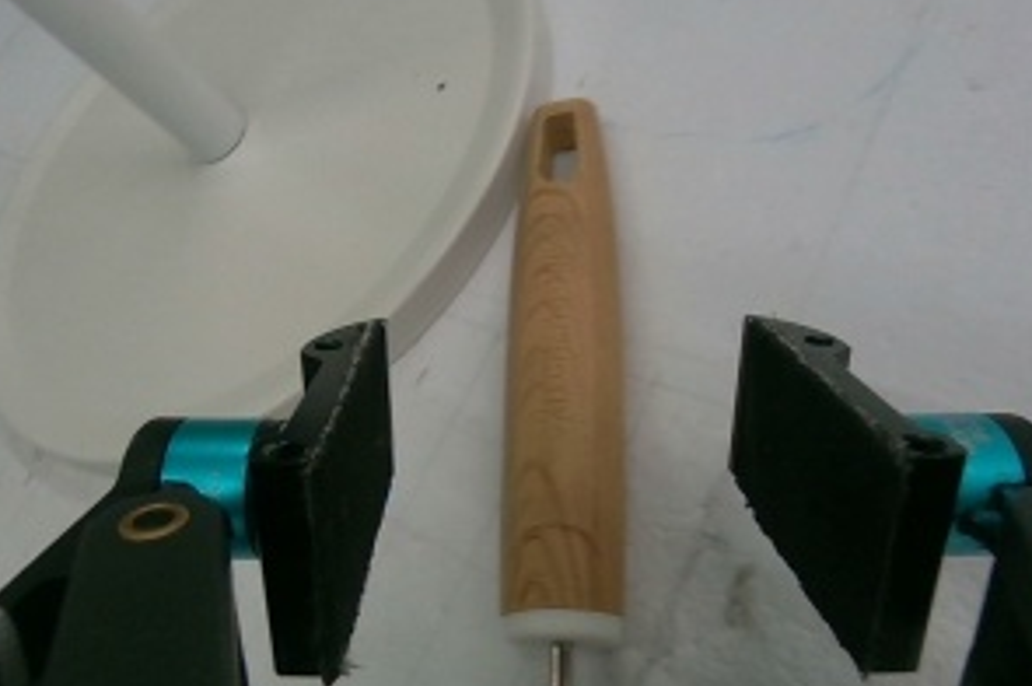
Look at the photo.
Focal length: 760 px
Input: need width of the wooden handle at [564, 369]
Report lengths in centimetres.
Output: 2.2
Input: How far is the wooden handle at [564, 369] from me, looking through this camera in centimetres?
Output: 14.9
